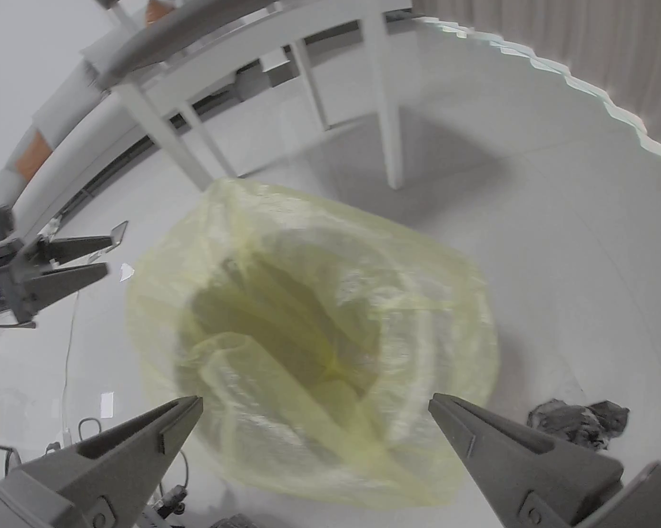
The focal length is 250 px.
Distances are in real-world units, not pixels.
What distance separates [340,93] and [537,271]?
91.0cm

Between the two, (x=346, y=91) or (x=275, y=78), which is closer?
(x=346, y=91)

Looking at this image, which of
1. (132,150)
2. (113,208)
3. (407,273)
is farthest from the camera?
(132,150)

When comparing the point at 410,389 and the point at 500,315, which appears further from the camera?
the point at 500,315

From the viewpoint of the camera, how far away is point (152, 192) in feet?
2.992

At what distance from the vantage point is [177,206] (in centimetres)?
77.8

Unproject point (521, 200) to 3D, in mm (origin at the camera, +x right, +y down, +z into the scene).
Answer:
(412, -139, 453)

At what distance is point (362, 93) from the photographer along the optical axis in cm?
83.4

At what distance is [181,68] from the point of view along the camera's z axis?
21.8 centimetres

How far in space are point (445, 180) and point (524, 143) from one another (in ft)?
0.952

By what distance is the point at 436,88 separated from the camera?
2.478ft

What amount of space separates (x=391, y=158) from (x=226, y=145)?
734 mm

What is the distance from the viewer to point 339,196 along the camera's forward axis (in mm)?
584

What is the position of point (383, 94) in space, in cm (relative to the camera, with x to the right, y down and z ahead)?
(9.1, -28.1, 36.6)

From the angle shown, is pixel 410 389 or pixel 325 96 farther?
pixel 325 96

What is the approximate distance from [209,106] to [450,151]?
4.482 ft

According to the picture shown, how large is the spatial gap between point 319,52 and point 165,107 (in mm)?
1572

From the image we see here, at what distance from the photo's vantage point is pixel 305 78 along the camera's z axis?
0.609 m

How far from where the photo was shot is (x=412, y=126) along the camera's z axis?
2.159ft

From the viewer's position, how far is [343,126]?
0.738m

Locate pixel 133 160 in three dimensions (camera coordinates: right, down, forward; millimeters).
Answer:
(-1297, -715, 1295)

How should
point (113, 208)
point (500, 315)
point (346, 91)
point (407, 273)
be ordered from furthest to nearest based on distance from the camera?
point (113, 208) → point (346, 91) → point (500, 315) → point (407, 273)

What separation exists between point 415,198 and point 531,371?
1.300ft
